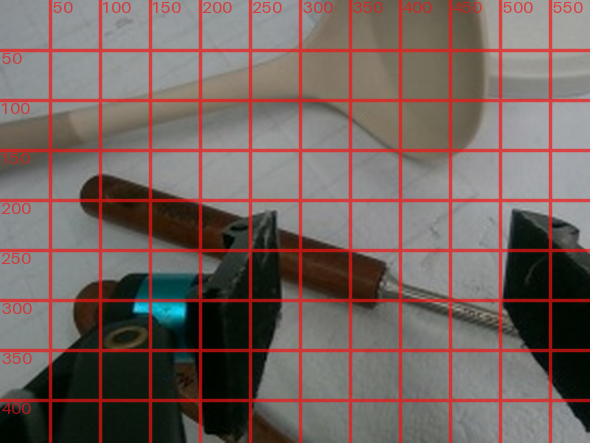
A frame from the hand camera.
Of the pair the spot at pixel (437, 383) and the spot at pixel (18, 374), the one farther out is the spot at pixel (18, 374).
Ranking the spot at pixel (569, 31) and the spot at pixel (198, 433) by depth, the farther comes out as the spot at pixel (569, 31).
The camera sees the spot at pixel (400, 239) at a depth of 18 cm.
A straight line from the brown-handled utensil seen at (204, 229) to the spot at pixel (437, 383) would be 10 cm long.
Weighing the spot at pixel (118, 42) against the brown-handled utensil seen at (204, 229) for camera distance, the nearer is the brown-handled utensil seen at (204, 229).
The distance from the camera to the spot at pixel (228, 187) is 20 cm.
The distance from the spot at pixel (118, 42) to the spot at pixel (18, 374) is 16 cm.
